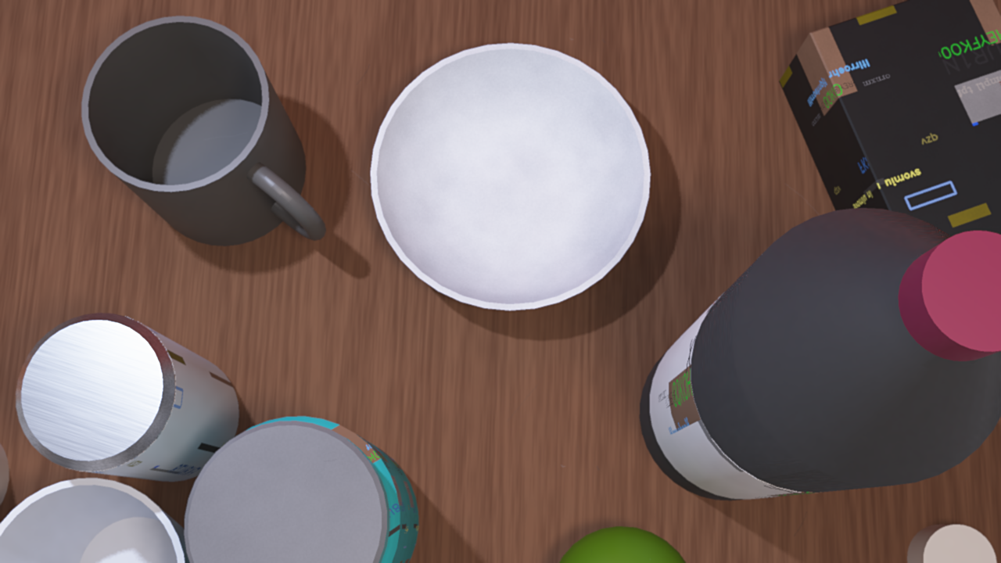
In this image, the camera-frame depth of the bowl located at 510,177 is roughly 58.9 cm.
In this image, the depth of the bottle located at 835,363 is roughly 30.3 cm.
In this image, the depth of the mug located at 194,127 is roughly 59.5 cm.
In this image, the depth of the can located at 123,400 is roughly 44.5 cm.
